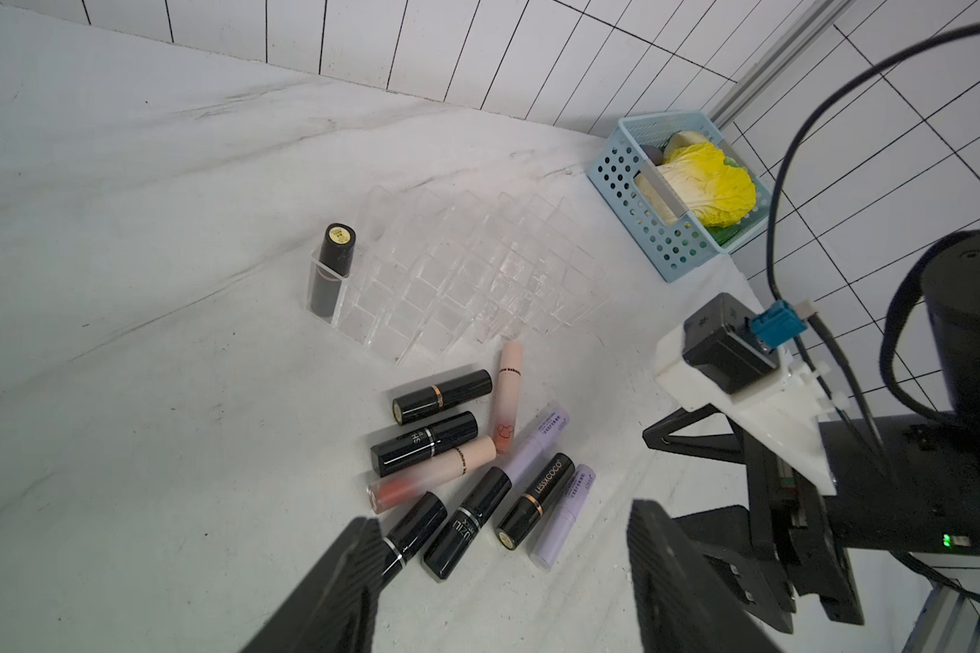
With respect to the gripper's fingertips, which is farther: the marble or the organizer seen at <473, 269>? The organizer.
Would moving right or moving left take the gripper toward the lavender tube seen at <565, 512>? Right.
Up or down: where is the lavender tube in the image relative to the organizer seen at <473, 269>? Down.
